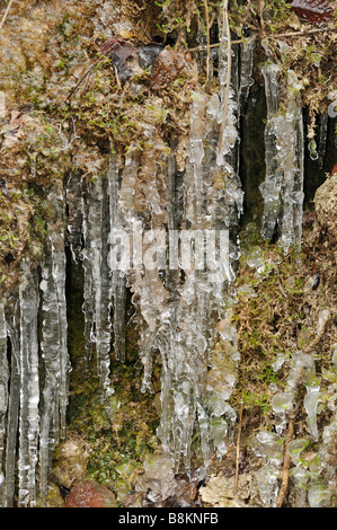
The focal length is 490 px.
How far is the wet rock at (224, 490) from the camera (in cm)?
236.7
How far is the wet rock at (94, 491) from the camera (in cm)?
246.9
